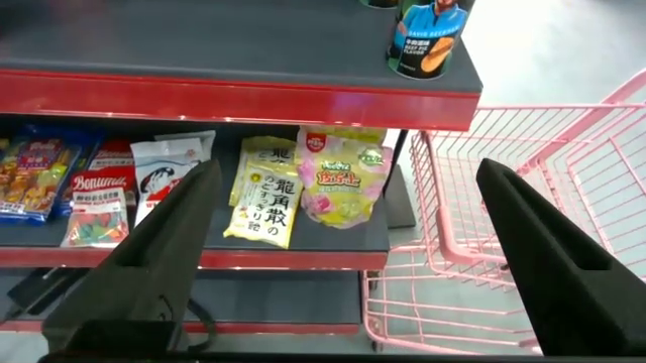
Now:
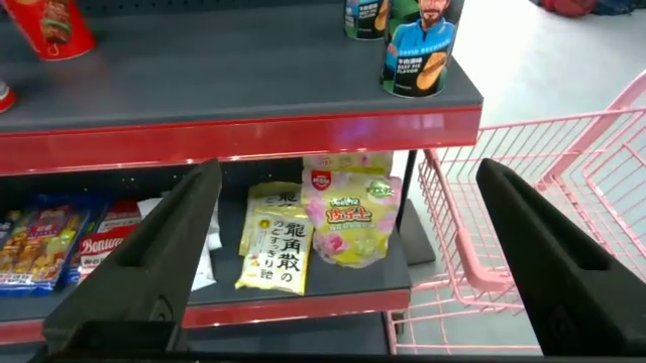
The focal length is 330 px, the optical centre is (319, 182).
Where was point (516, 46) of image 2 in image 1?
[530, 18]
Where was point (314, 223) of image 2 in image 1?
[304, 183]
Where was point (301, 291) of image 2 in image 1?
[285, 245]
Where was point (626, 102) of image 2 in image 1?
[621, 96]
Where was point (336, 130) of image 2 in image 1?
[336, 103]
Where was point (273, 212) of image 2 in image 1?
[264, 167]
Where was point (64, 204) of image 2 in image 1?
[54, 137]
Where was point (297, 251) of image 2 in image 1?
[285, 207]
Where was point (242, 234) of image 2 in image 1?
[233, 185]
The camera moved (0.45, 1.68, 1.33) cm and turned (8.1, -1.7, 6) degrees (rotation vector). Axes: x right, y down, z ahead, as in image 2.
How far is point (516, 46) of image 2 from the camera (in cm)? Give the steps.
Same point in image 1: (530, 18)
Lens distortion: small
With the camera's turn undone = (530, 18) rotated by (-8.1, 1.7, -6) degrees = (515, 50)
Shift in y = 50 - 46 = 4 px, too small to triangulate
Estimated depth ≈ 250.0 cm
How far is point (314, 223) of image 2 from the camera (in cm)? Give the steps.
Same point in image 1: (304, 183)
Lens distortion: small
With the camera's turn undone = (304, 183) rotated by (-8.1, 1.7, -6) degrees = (316, 231)
Shift in y = 231 - 223 = 8 px, too small to triangulate
Estimated depth ≈ 61.3 cm
